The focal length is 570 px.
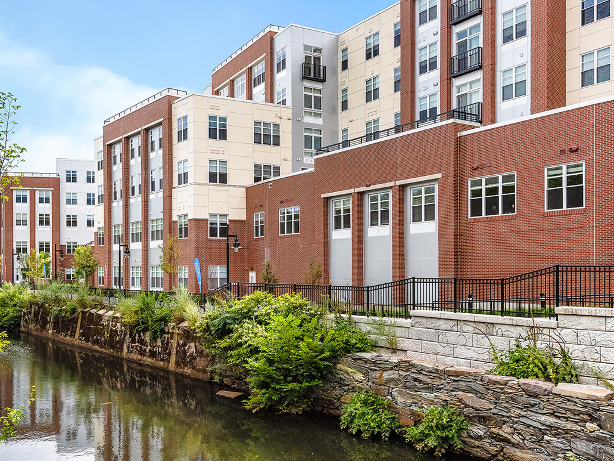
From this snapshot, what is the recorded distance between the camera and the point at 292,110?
144 feet

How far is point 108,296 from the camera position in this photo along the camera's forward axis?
3715 centimetres

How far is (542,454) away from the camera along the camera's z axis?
13.8m

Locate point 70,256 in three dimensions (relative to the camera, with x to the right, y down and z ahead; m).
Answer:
(-32.23, 3.51, 75.60)

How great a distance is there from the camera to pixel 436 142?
86.7 feet

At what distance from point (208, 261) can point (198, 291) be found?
93.6 inches

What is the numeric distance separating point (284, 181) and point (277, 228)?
10.6ft

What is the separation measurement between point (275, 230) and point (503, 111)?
15.9m

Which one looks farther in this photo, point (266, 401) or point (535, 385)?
point (266, 401)

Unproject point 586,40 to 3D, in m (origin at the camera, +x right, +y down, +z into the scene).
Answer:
(13.38, -9.15, 28.55)

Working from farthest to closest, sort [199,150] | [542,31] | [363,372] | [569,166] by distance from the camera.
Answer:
1. [199,150]
2. [542,31]
3. [569,166]
4. [363,372]

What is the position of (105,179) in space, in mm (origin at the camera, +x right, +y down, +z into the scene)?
(-18733, -4742, 51497)

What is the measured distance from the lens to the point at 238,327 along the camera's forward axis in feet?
70.6

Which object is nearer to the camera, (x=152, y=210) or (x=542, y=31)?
(x=542, y=31)

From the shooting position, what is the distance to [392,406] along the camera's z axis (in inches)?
674

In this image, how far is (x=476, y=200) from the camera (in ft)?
84.0

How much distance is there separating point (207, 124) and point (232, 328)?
2243 cm

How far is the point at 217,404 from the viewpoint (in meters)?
21.3

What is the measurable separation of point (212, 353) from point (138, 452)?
25.5 feet

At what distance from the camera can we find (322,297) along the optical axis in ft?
70.2

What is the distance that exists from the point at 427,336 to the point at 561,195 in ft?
28.6

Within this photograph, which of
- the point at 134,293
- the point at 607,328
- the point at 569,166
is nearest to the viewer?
the point at 607,328

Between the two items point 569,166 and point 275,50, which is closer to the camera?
point 569,166
